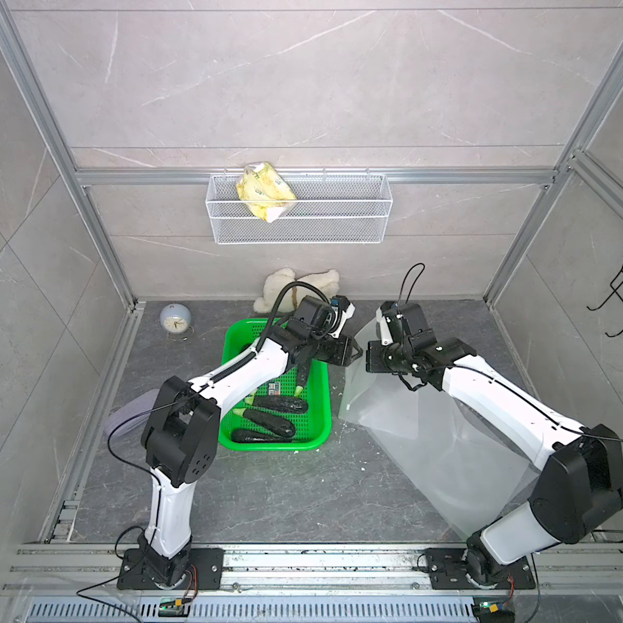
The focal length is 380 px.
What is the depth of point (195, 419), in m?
0.501
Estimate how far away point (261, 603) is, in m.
0.722
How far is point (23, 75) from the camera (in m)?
0.760
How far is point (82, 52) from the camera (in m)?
0.754
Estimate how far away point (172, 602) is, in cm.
73.4
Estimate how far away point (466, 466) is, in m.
0.888
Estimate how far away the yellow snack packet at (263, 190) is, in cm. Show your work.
Edge pixels: (244, 171), (282, 208)
Actual size: about 12.4 cm
Apparent size = sqrt((282 - 244)^2 + (208 - 171)^2) = 53 px
Distance from the camera = focal length * actual size / apparent size = 380 * 12.4 / 53 = 88.9 cm
